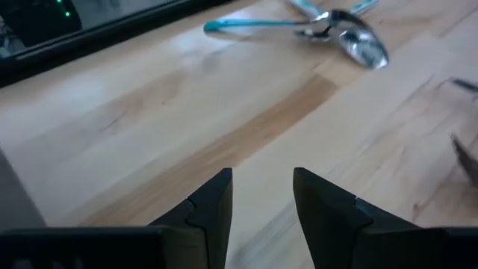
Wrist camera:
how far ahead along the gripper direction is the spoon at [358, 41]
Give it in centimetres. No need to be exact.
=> 17
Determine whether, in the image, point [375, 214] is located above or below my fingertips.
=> below
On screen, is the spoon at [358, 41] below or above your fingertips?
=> above
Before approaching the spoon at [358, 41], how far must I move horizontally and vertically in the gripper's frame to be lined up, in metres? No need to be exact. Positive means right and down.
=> (+0.11, -0.06)
